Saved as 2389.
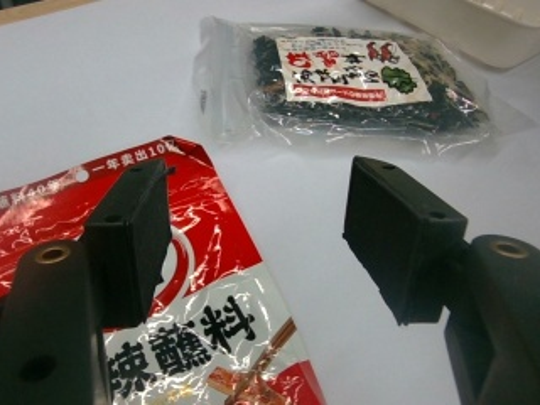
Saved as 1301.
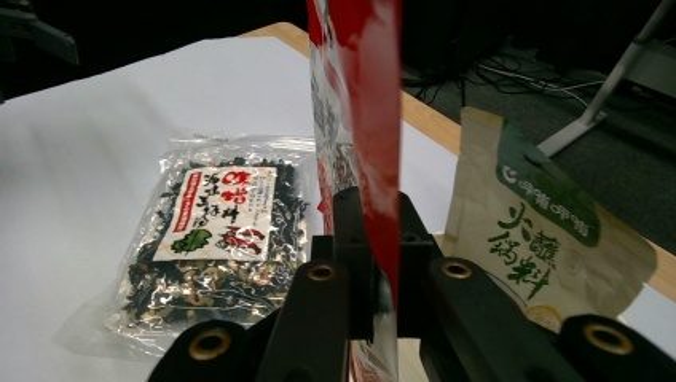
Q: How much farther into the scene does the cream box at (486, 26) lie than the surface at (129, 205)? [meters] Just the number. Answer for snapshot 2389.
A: 0.300
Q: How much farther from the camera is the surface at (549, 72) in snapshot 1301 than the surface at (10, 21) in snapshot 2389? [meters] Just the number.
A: 1.465
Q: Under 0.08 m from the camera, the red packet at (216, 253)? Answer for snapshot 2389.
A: No
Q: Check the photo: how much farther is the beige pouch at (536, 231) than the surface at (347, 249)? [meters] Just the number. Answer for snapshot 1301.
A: 0.136
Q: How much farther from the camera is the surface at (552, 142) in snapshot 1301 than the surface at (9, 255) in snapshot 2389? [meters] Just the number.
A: 1.220
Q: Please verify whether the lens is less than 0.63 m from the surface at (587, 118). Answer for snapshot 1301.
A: No
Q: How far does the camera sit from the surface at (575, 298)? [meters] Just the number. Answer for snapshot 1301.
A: 0.200
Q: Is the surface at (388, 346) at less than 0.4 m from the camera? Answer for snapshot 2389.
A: Yes
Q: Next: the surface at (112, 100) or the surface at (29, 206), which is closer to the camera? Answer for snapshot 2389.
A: surface at (29, 206)
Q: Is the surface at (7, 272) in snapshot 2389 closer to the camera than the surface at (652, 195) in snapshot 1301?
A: Yes
